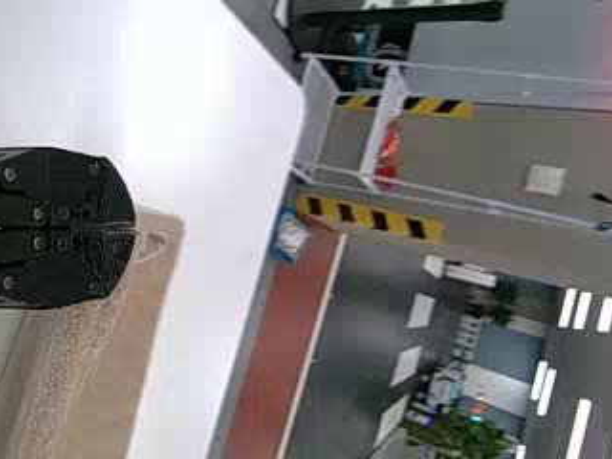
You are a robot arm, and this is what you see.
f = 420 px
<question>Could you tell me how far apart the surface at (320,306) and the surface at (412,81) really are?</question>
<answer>It comes to 1.692 meters.</answer>
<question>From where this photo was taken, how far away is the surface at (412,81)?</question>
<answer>I'd estimate 2.164 meters.</answer>
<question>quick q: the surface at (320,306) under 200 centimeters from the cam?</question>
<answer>No</answer>
